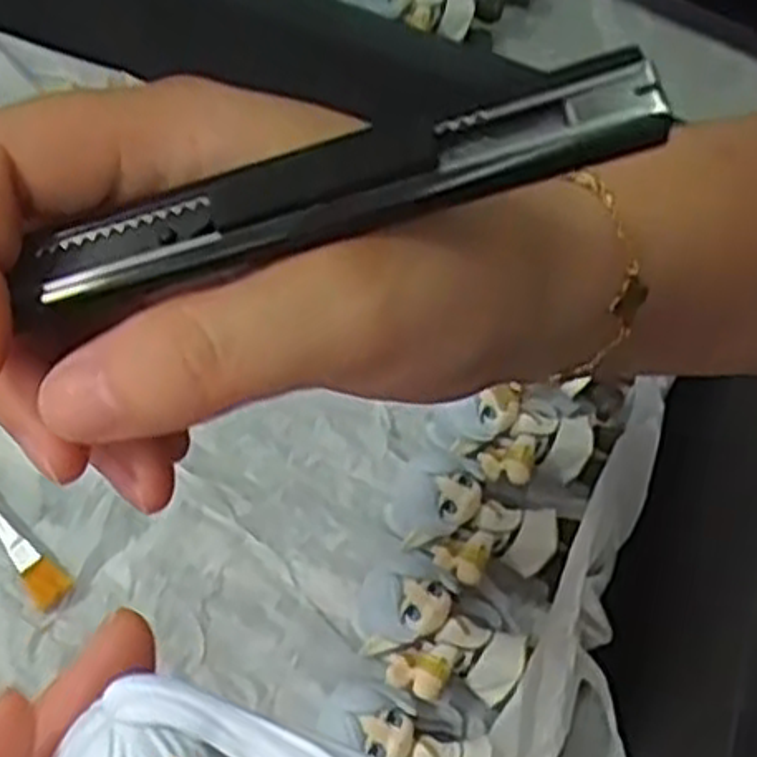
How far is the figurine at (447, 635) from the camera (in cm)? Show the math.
Edge pixels: (364, 583), (508, 696)
Real size ≈ 5.4 cm
Size in the image = √((508 − 364)² + (696 − 583)²) = 183 px
Focal length ≈ 1050 px
Depth = focal length × real size / size in the image = 1050 × 5.4 / 183 = 31.0 cm
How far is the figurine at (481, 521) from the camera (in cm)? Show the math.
Edge pixels: (399, 478), (564, 553)
Real size ≈ 5.6 cm
Size in the image = √((564 − 399)² + (553 − 478)²) = 181 px
Depth = focal length × real size / size in the image = 1050 × 5.6 / 181 = 32.5 cm
